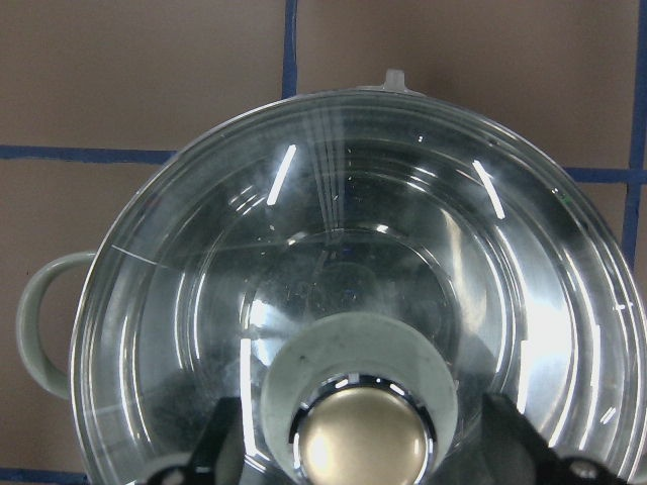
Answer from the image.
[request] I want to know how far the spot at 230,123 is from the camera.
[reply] Around 17.5 cm.
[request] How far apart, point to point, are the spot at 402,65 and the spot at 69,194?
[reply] Around 25.3 cm.
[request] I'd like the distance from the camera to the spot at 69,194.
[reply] Around 33.3 cm.
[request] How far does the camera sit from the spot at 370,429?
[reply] Around 13.0 cm.
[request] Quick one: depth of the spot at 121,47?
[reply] Around 32.6 cm.
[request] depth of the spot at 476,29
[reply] Around 31.9 cm.
